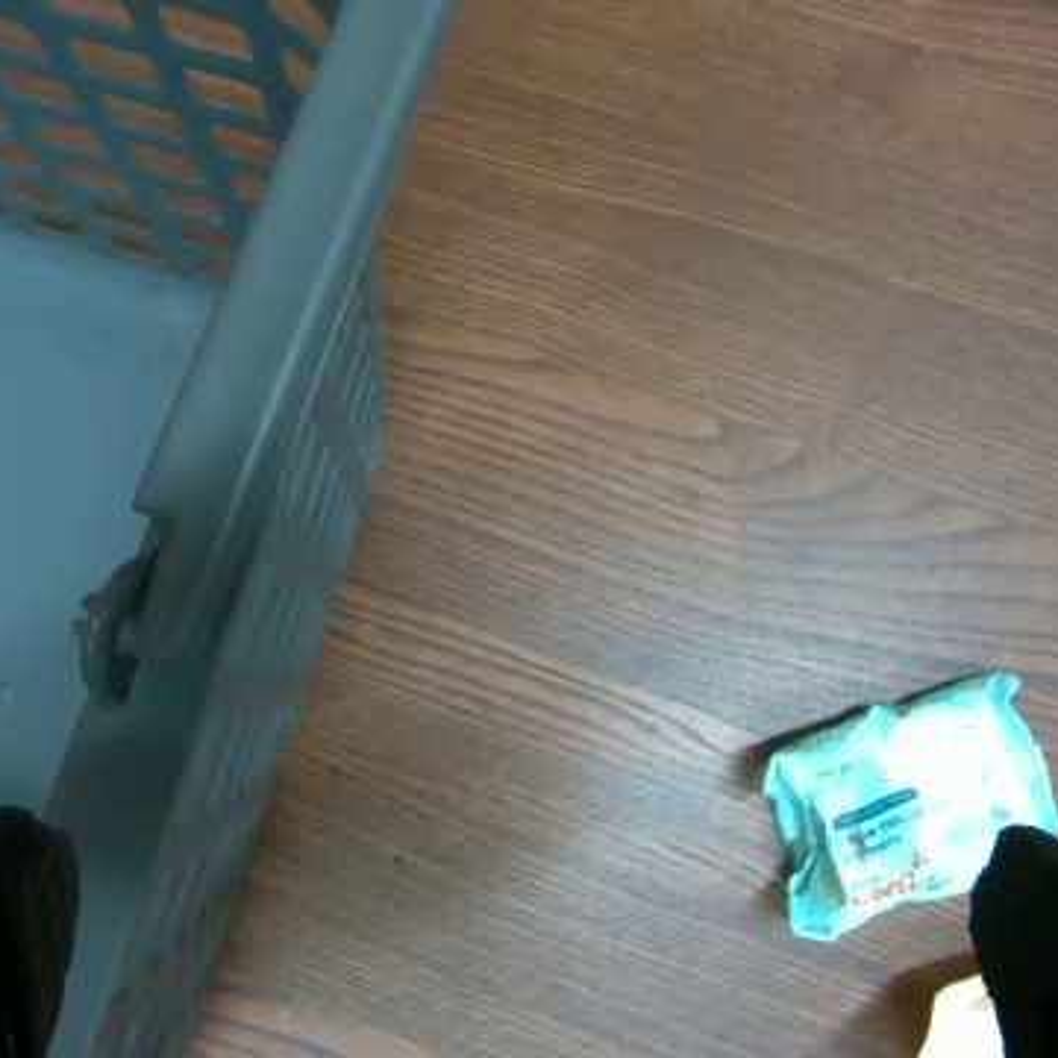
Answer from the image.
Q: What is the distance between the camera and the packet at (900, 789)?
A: 36.6 cm
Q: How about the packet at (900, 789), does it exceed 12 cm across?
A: no
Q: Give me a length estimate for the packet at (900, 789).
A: 10.6 cm
